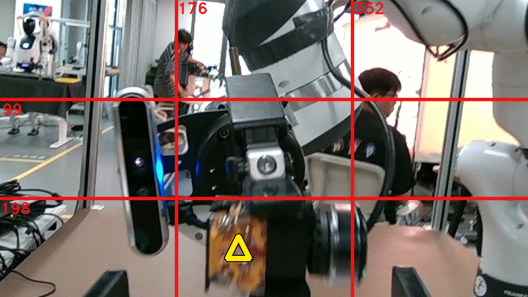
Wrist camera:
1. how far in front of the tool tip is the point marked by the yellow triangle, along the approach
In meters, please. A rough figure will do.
0.08 m
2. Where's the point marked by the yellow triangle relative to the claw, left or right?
left
